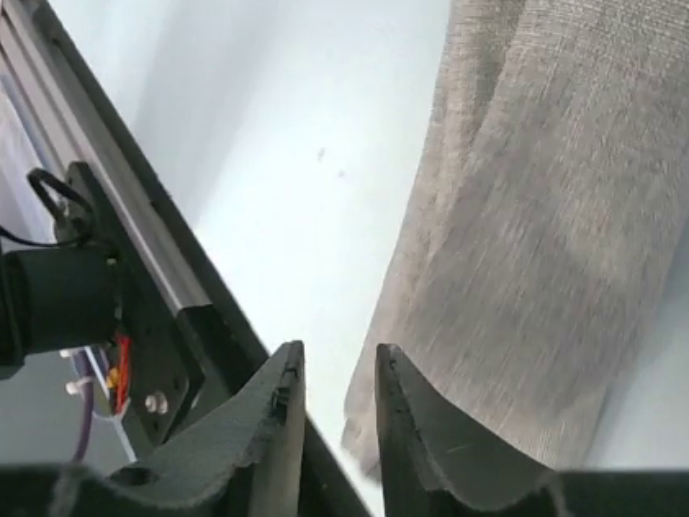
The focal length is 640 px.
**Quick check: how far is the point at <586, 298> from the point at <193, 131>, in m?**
0.24 meters

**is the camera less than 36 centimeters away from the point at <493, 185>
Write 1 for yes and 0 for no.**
1

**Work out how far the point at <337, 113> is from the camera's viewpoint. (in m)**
0.26 meters

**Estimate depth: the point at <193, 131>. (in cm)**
34 centimeters

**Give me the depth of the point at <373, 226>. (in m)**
0.25 meters

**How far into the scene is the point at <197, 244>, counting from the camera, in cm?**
36 centimeters

